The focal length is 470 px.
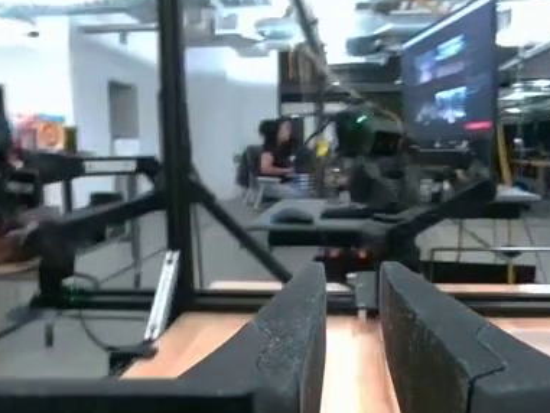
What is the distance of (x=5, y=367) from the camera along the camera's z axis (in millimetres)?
2307

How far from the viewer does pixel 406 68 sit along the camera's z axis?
156.4cm

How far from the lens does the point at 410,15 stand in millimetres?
4507

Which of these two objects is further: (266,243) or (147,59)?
(147,59)

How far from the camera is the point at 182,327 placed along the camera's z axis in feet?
2.41

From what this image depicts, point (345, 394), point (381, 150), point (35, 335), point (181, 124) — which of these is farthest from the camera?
point (35, 335)

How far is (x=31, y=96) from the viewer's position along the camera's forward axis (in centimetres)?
446.6

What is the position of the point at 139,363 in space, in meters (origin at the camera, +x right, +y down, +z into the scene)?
(-0.173, 0.203, 0.622)

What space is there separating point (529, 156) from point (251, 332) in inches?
203.59

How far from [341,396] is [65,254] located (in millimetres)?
536

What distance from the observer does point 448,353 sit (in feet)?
0.23

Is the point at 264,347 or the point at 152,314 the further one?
the point at 152,314

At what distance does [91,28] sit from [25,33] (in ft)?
1.87

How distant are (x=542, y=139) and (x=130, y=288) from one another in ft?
15.62

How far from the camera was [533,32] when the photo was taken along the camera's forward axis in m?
4.35

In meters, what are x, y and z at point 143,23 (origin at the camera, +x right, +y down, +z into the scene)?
(-1.290, -1.815, 4.723)

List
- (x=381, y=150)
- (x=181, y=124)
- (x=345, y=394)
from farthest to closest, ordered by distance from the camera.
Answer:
(x=181, y=124), (x=381, y=150), (x=345, y=394)

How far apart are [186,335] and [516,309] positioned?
1.700ft

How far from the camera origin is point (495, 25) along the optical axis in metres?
1.06

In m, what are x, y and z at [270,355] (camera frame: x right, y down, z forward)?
(0.000, 0.020, 0.064)

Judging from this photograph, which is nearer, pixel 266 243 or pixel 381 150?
pixel 381 150

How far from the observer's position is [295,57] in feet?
15.29

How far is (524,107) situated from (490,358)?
5.22 metres
